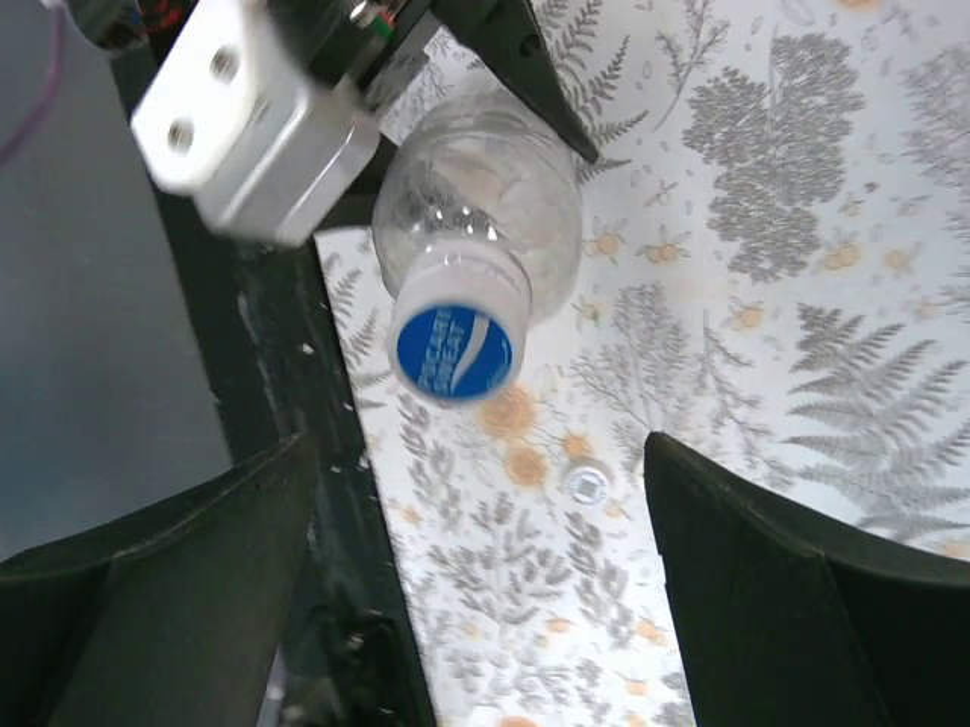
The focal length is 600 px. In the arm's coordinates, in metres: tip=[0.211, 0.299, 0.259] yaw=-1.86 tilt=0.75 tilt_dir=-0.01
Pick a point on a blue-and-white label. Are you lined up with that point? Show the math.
Blue-and-white label: at (452, 349)
Spot straight below the gripper: (579, 341)
Error right in the picture ≈ 0.000 m
Error up in the picture ≈ 0.027 m
Picture right, in the arm's axes = (cos(yaw), sin(yaw)) = (cos(-1.86), sin(-1.86)) = (-0.285, -0.958)
Picture up, in the arm's axes = (-sin(yaw), cos(yaw)) = (0.958, -0.285)
Move = error right × picture right + error up × picture up = 0.000 × (-0.285, -0.958) + 0.027 × (0.958, -0.285) = (0.026, -0.008) m
Target = tip + move = (0.211, 0.299) + (0.026, -0.008) = (0.237, 0.291) m
Length of the move = √(0.026² + (-0.008)²) = 0.027 m
Lined up (within 0.02 m)? 0.027 ≥ 0.02, so no
